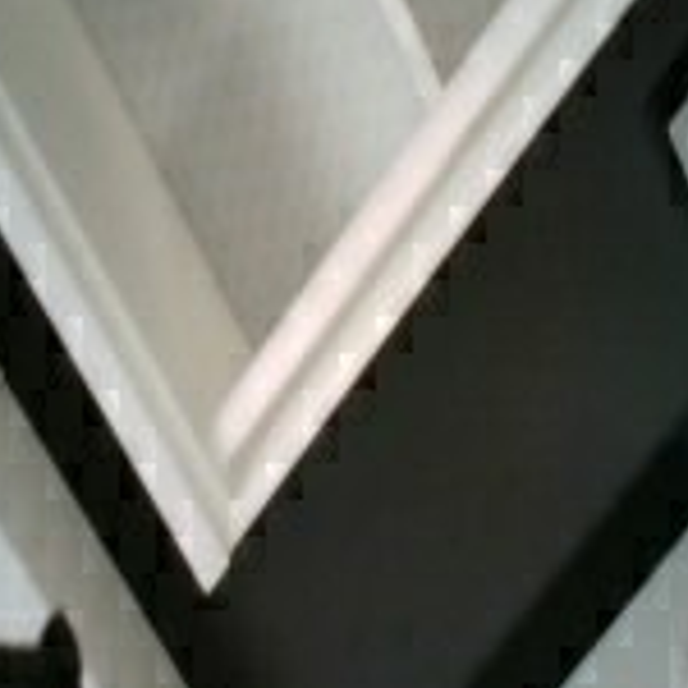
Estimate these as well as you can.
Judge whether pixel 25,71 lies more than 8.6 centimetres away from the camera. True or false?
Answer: True
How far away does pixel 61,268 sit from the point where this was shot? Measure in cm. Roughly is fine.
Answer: 14 centimetres
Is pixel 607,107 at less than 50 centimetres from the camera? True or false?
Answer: True
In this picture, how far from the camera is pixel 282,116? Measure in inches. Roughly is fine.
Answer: 8 inches
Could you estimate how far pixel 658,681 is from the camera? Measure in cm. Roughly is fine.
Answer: 20 centimetres
